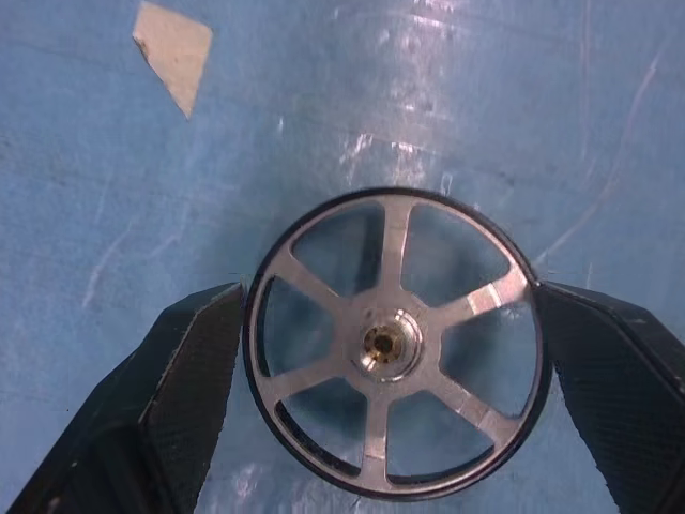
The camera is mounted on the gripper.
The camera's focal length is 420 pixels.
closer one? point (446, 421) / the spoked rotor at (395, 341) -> the spoked rotor at (395, 341)
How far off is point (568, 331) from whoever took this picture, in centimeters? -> 8.6 cm
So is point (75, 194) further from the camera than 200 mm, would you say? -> nope
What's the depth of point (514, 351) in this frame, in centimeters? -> 13.1 cm
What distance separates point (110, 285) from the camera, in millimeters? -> 136 mm
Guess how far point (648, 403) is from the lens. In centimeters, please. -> 6.4 cm
